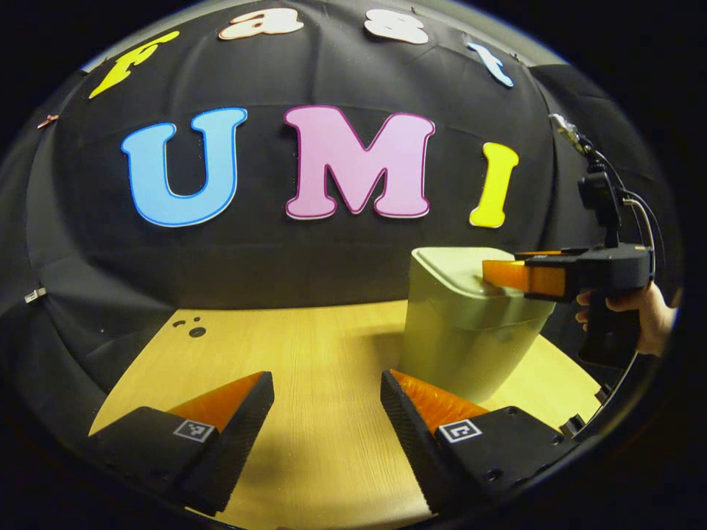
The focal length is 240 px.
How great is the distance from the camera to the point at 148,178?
37.1cm

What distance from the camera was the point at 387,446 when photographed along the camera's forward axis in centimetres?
27.1

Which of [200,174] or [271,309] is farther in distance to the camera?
[271,309]

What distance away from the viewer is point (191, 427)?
0.181ft

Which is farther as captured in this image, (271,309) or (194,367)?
(271,309)

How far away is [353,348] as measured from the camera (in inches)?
21.26

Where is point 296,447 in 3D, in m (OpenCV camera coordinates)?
(-0.079, 0.336, 0.265)

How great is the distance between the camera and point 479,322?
0.220m

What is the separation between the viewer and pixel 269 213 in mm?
506

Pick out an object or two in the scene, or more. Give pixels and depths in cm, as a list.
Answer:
- wooden desktop (307, 353): 51.2 cm
- pale green garbage bin (465, 331): 23.5 cm

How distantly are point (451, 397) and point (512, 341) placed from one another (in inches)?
8.68

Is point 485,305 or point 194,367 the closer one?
point 485,305

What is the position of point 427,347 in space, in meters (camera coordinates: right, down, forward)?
(0.111, 0.133, 0.312)

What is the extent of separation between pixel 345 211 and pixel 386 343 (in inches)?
14.92

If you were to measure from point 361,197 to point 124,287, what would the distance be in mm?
771

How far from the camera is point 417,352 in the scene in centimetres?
35.6

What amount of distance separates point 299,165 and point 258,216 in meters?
0.162

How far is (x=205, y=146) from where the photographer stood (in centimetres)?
39.0
